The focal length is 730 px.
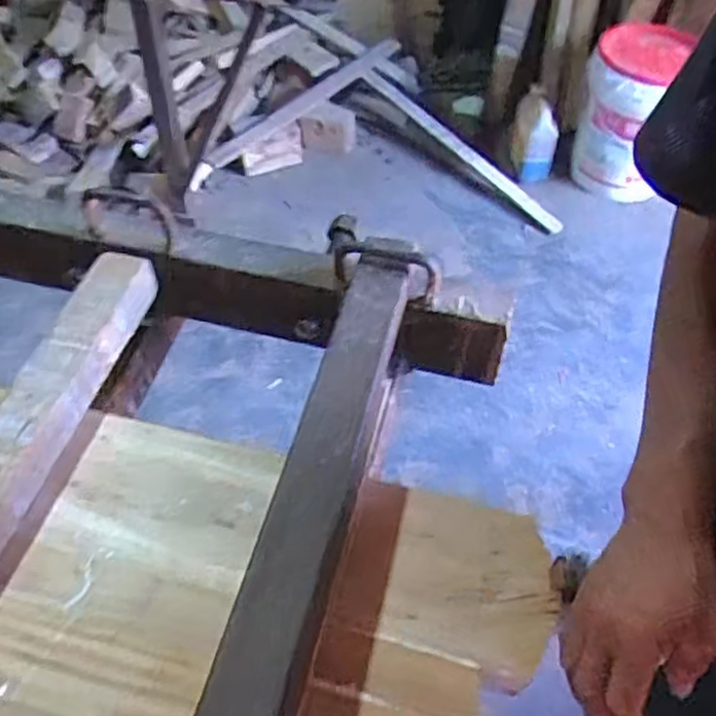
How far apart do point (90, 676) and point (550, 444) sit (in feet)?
3.825

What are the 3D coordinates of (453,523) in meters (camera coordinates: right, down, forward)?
(0.093, 0.161, 0.711)

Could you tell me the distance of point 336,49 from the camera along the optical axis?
7.560 feet

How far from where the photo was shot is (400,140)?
7.256 ft

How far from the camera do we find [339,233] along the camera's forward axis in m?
0.971

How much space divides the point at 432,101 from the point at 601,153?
2.039ft

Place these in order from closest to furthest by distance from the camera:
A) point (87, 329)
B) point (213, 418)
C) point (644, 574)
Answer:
point (644, 574) → point (87, 329) → point (213, 418)

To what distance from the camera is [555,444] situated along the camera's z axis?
1.582 metres

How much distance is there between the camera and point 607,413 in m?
1.609

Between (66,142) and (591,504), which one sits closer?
(591,504)

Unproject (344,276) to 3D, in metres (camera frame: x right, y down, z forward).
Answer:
(-0.016, -0.093, 0.831)

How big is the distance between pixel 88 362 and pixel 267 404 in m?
0.929

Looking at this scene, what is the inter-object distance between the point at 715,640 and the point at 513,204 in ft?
5.511

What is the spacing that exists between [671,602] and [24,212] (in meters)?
0.849

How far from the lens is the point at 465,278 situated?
6.362 feet

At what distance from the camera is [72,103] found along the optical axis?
7.097 feet

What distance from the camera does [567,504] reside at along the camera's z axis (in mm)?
1498

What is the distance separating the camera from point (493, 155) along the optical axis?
7.335ft

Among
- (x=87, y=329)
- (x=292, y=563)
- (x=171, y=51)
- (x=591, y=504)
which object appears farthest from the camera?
(x=171, y=51)

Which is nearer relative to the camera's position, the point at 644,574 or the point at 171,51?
the point at 644,574

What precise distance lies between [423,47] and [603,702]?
209.2 centimetres

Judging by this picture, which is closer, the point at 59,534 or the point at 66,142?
the point at 59,534

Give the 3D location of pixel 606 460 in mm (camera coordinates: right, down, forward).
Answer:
(527, 217, 1549)
